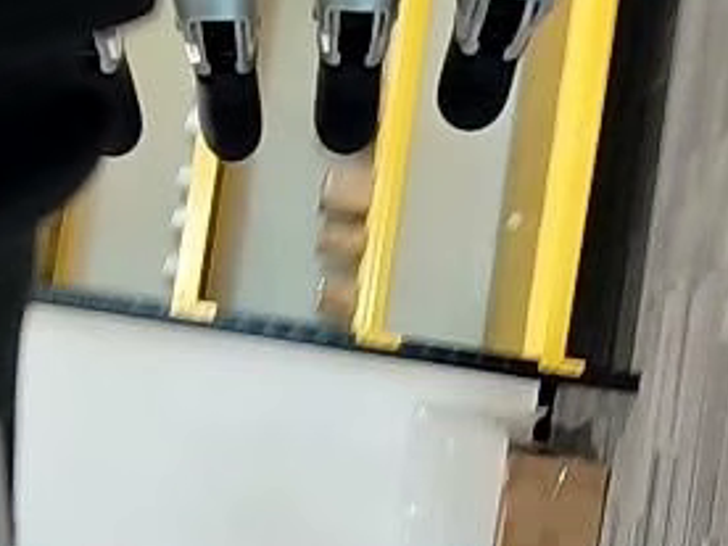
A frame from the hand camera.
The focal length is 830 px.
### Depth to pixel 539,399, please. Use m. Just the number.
1.660

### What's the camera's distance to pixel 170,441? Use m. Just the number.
1.672

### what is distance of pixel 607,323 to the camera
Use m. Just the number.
1.474

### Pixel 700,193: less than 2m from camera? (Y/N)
Y

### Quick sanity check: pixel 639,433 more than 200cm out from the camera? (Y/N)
N

